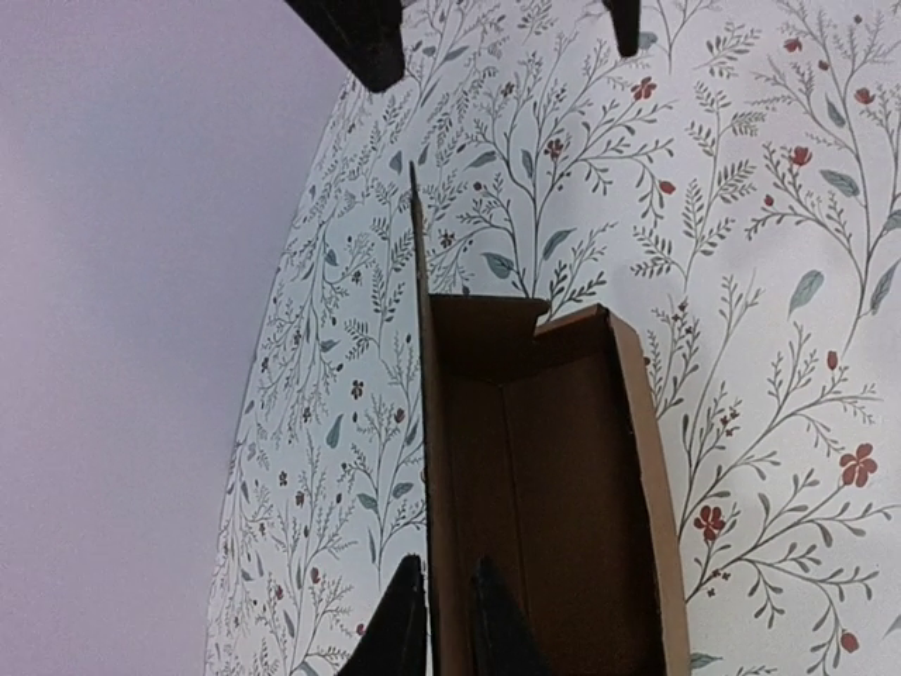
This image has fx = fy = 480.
What left-right shift would put the TCP in line with the cardboard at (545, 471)? Reply in plain English.
For the cardboard: 52mm right.
Along the gripper's pointing direction, would the cardboard lie beyond a 200mm advance? Write 1 for yes and 0 for no.
0
